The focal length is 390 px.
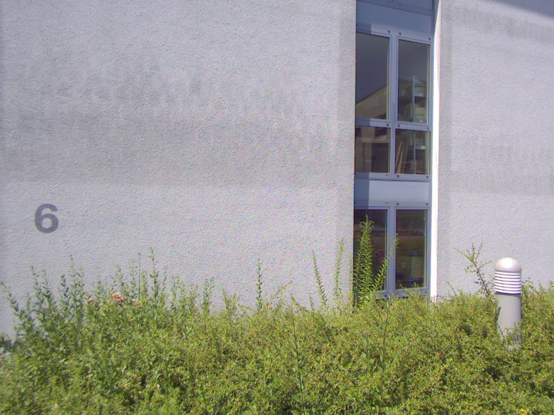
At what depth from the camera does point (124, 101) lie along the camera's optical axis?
5.78 m

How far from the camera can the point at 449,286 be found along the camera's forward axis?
25.7ft

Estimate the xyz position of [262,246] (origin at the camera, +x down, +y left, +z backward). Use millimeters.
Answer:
(628, 234, -6495)

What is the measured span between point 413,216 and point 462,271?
1.47 metres

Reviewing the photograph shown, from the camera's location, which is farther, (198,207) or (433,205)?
(433,205)

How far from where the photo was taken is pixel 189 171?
20.0ft

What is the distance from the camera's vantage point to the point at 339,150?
6965 millimetres

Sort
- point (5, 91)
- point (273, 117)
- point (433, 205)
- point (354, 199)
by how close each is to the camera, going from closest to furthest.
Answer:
point (5, 91) → point (273, 117) → point (354, 199) → point (433, 205)

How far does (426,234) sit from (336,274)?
2254 millimetres

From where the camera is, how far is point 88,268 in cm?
562

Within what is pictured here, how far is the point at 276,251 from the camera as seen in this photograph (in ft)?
21.5

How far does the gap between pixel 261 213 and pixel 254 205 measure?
7.1 inches

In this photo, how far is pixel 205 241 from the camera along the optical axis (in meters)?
6.18

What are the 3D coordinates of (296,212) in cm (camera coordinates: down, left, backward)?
(8, -34, -670)

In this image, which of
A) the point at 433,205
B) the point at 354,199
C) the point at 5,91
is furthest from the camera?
the point at 433,205

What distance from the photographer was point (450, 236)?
783cm

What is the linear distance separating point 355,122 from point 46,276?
543 centimetres

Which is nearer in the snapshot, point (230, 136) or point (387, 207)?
point (230, 136)

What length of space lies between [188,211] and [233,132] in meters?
1.43

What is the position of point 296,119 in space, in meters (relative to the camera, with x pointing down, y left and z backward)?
(-1.45, -0.35, -6.66)

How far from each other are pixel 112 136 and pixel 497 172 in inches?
298

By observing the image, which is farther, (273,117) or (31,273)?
(273,117)

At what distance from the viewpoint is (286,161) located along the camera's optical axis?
6607 mm
